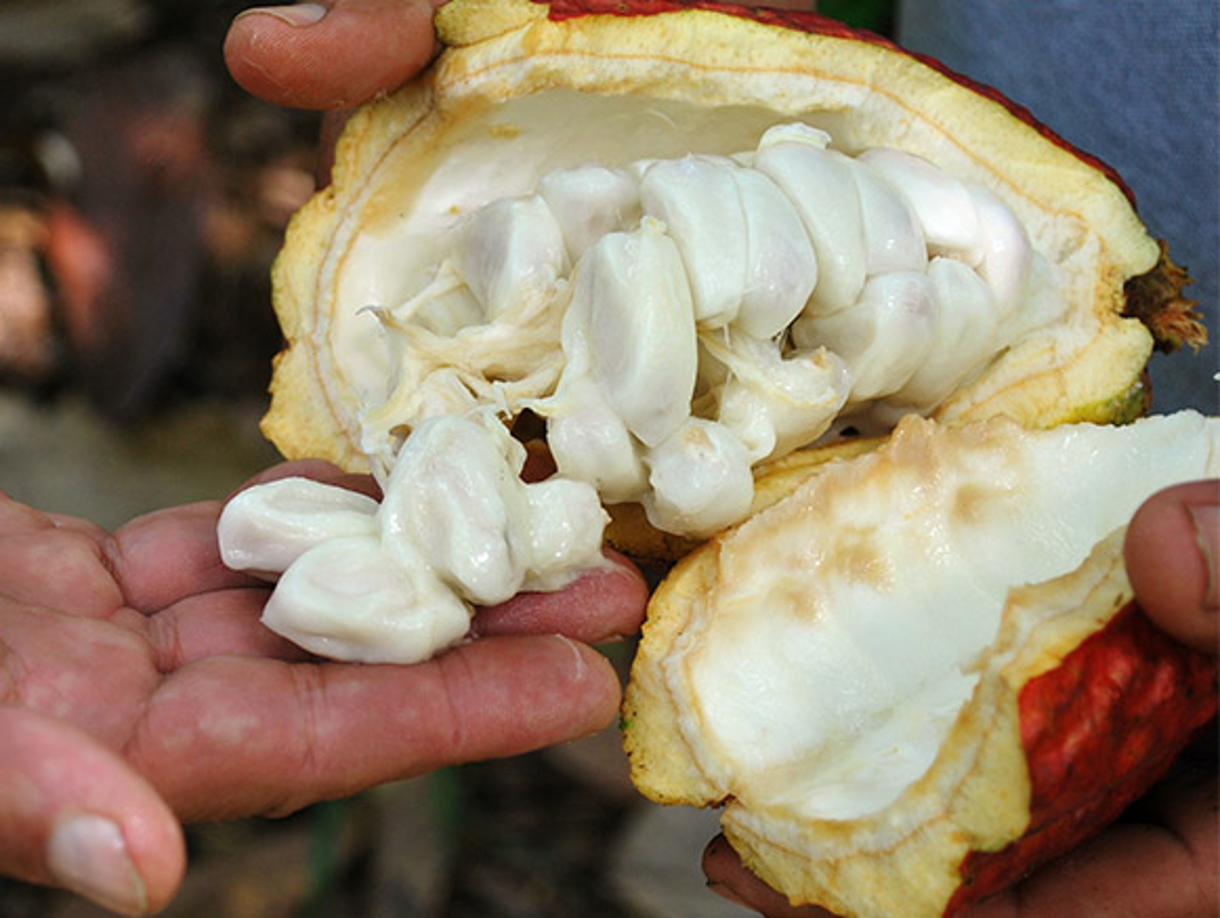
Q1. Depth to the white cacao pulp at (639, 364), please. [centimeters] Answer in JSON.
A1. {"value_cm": 26.3}

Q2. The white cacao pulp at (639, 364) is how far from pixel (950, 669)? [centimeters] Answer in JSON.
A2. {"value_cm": 6.2}

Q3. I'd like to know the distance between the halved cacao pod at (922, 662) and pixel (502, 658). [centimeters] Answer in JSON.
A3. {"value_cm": 6.2}

